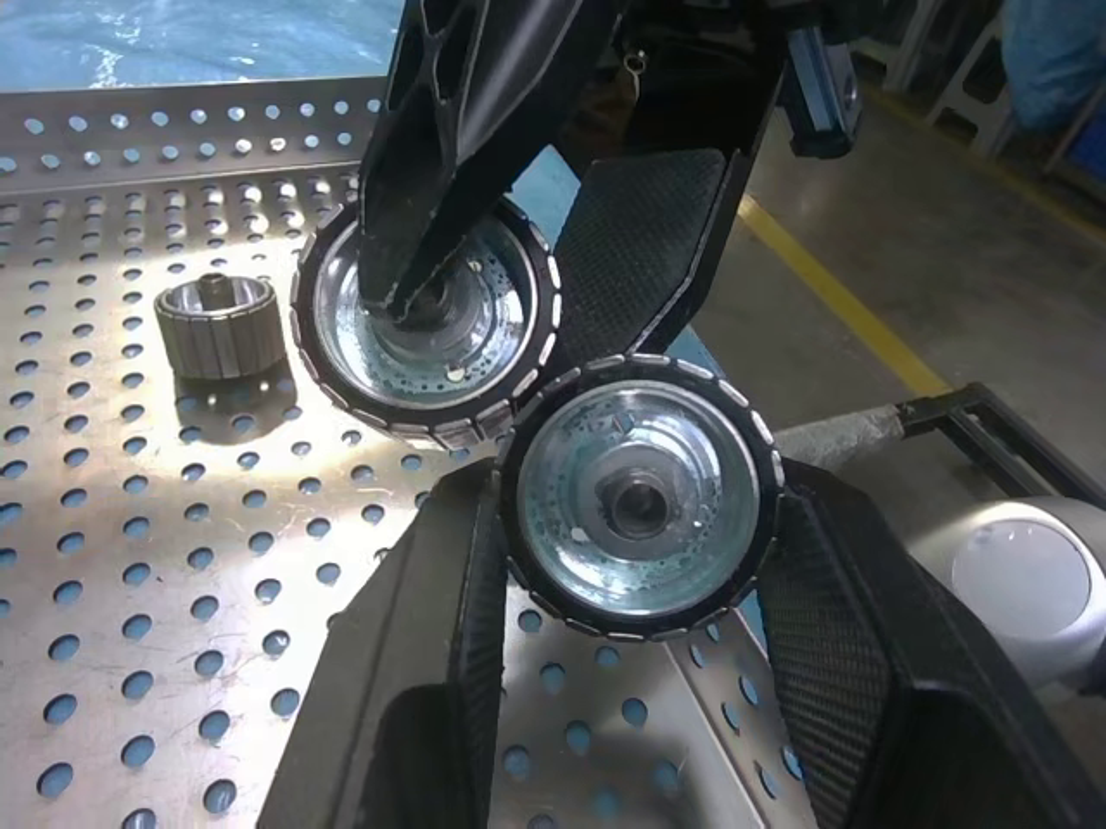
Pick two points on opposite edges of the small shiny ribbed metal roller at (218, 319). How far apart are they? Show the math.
Physical size ≈ 3.1 cm
Edge pixels: (211, 273), (228, 377)
Size in pixels = √((228 - 211)² + (377 - 273)²) = 105 px
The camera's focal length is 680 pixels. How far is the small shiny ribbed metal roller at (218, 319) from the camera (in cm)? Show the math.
Depth = focal length · physical size / size in pixels = 680 · 3.1 / 105 = 20.1 cm
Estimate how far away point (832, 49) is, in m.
0.113
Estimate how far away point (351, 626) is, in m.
0.070
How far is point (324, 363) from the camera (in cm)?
9.7
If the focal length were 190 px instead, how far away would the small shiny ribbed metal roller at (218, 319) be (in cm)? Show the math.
Depth = focal length · physical size / size in pixels = 190 · 3.1 / 105 = 5.6 cm
